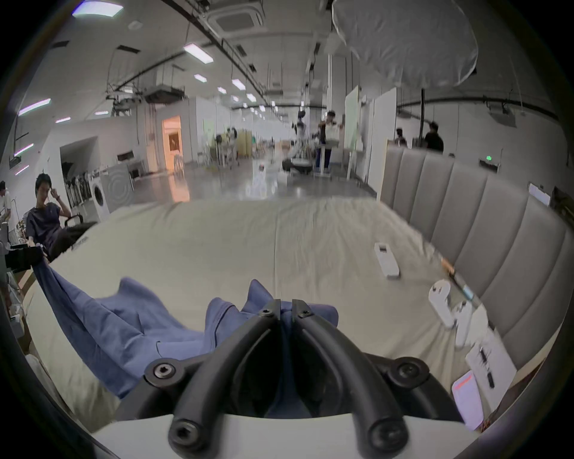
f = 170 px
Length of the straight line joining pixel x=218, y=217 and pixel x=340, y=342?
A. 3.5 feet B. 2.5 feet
B
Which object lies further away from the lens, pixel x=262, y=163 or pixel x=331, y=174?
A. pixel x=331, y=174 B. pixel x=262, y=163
B
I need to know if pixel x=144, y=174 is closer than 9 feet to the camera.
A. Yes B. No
B
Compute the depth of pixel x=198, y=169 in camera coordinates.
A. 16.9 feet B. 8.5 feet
A
